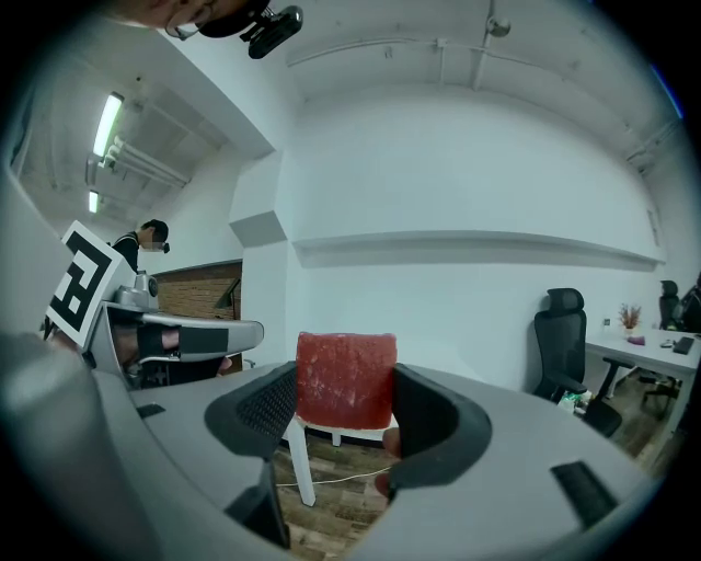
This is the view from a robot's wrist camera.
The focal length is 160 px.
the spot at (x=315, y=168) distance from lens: 1.001 metres
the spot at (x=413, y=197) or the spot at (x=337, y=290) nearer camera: the spot at (x=413, y=197)
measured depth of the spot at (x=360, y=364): 0.100 metres
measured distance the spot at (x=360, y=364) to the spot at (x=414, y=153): 1.192 metres
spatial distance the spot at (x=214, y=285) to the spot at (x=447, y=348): 1.990 metres
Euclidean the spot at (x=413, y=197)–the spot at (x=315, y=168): 0.689 metres
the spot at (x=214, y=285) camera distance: 1.343 metres
